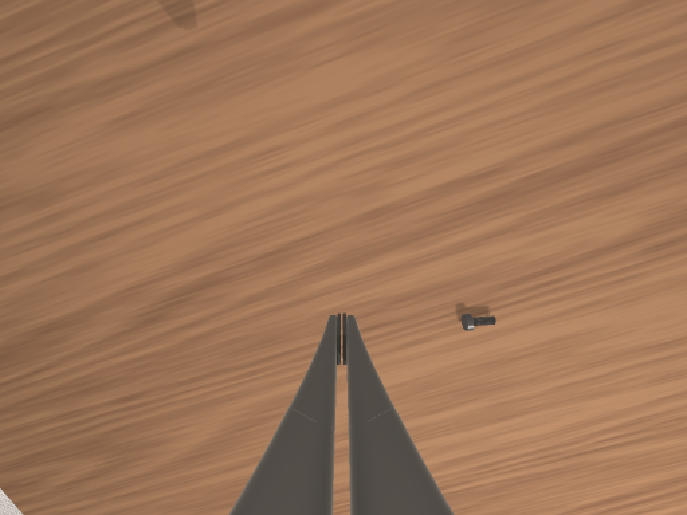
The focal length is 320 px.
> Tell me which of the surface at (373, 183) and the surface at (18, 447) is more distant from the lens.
the surface at (18, 447)
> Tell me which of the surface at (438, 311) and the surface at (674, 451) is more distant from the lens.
the surface at (674, 451)
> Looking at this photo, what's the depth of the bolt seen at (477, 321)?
28.0 centimeters
